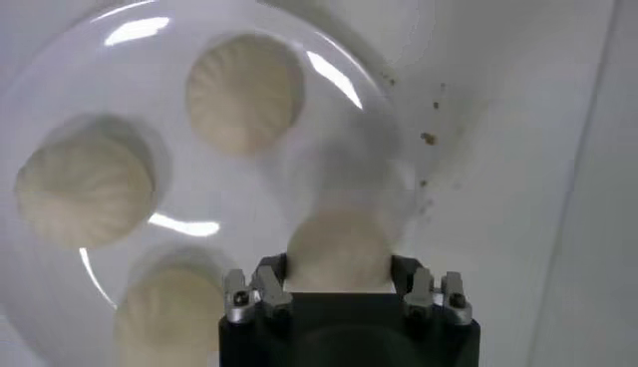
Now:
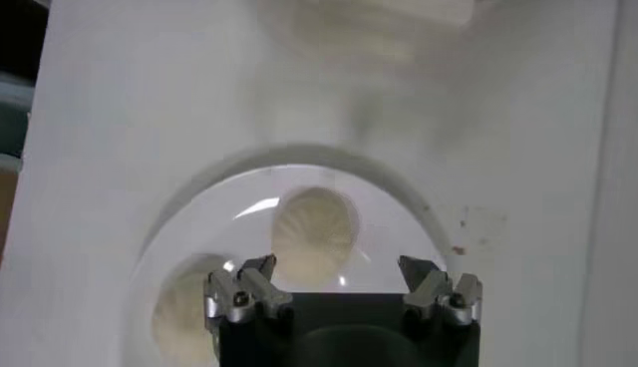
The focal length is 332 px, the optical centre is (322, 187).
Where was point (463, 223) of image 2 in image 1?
[436, 105]
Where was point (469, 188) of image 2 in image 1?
[448, 62]
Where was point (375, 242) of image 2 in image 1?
[324, 117]
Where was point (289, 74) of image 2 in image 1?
out of view
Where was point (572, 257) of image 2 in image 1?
[560, 159]
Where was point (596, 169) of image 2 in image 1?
[603, 53]
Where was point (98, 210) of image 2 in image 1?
out of view
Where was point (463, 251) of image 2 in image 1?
[434, 141]
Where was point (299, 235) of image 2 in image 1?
[218, 85]
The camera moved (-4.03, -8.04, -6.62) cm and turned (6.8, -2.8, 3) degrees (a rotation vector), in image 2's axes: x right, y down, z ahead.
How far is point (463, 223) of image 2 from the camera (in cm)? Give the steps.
In image 1: (436, 105)
Lens distortion: small
With the camera's turn undone = (436, 105) rotated by (-6.8, 2.8, -3) degrees = (448, 139)
Disparity in y = 139 - 223 = -84 px
Pixels from centre = 139 - 187 = -48 px
Depth = (focal length · move down - pixels from centre · move ahead) / disparity = (332 · (-8.04) - (-48) · (-6.62)) / (-84) = (-2669.28 - 317.76) / (-84) = -2987.04 / (-84) = 35.6 cm
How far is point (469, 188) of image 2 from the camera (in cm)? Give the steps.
In image 1: (448, 62)
Lens distortion: small
With the camera's turn undone = (448, 62) rotated by (-6.8, 2.8, -3) degrees = (456, 97)
Disparity in y = 97 - 188 = -91 px
Pixels from centre = 97 - 187 = -90 px
Depth = (focal length · move down - pixels from centre · move ahead) / disparity = (332 · (-8.04) - (-90) · (-6.62)) / (-91) = (-2669.28 - 595.8) / (-91) = -3265.08 / (-91) = 35.9 cm
